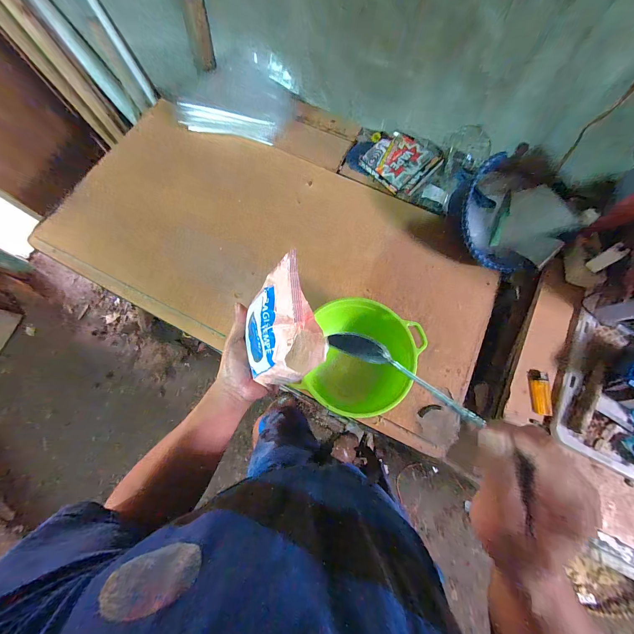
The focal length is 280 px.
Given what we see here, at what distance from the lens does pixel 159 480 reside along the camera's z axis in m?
0.340

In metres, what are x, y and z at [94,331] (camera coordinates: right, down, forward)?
(-1.217, 0.079, 1.535)

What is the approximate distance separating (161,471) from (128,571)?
167 mm

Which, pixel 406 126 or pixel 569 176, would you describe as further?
pixel 406 126

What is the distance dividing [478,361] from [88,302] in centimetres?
197.2

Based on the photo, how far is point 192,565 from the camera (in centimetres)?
19.4

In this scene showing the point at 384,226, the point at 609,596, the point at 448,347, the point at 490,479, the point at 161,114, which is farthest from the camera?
the point at 609,596

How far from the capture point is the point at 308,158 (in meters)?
0.763

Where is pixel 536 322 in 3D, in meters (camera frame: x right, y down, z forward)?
(0.461, 0.011, 0.588)

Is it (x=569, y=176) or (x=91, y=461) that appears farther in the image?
(x=91, y=461)

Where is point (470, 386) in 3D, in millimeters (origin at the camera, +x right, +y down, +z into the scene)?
(332, 150, 608)

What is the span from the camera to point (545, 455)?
0.182 meters

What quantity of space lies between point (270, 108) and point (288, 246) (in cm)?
51.5

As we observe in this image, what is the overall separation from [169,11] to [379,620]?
132.7 centimetres

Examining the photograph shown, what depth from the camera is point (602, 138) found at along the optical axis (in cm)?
56.0

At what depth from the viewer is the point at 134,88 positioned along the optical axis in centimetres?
111.7

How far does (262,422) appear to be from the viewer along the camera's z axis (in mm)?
896

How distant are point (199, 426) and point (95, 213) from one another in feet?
1.984

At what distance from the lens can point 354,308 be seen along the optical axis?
1.757ft

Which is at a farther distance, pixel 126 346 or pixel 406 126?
pixel 126 346

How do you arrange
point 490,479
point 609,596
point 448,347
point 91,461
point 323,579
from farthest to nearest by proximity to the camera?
point 91,461 > point 609,596 > point 448,347 > point 323,579 > point 490,479

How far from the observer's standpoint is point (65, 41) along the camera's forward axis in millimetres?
1055

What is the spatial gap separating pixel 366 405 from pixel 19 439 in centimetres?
175.7
